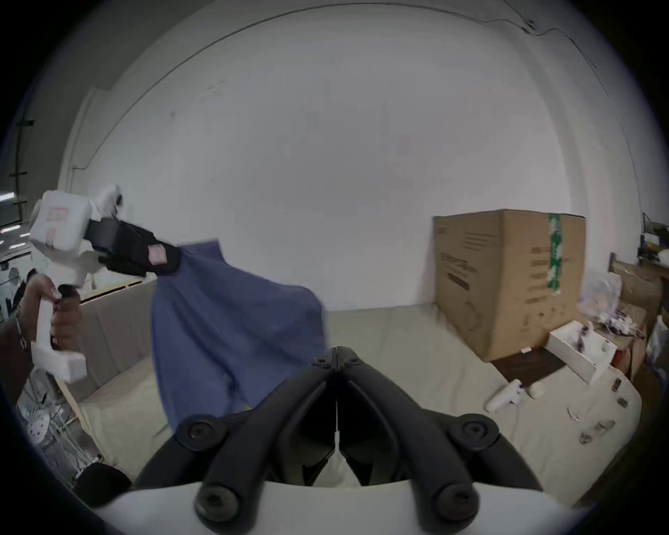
[INFO] the spot at 330,189 distance from lens (m): 1.039
[INFO] farther from viewpoint the spot at 500,331 vs the spot at 469,151: spot at 469,151
[INFO] distance from camera to the spot at 476,332 (m): 0.576
[INFO] the spot at 220,151 → the spot at 500,331 length (m): 1.765
[INFO] measured distance the spot at 476,332 to the spot at 368,358 (m): 0.413
[INFO] viewer distance to the spot at 368,358 (m): 0.653
[INFO] distance from camera to the spot at 220,151 (m): 1.073
[INFO] distance from camera to the spot at 492,356 (m): 0.485
